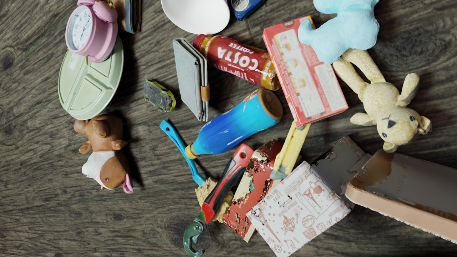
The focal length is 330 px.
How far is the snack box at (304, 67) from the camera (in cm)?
48.0
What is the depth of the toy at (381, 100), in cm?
44.1
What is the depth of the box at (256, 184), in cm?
57.0
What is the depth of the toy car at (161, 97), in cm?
70.5
